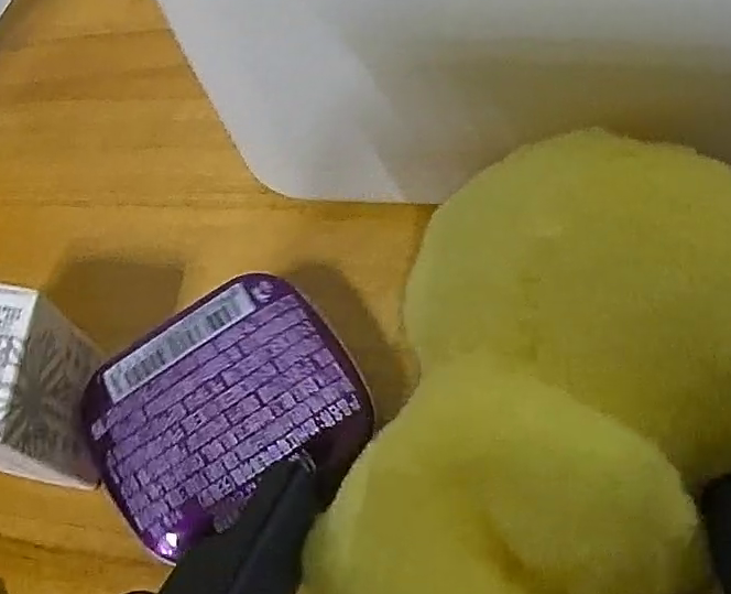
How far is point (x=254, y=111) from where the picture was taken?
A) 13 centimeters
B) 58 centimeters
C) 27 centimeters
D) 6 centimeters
A) 13 centimeters
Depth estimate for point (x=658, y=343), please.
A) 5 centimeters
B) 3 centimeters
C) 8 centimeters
C) 8 centimeters
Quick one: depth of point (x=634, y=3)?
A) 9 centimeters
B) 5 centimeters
A) 9 centimeters
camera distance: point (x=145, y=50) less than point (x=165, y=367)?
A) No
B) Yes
A) No
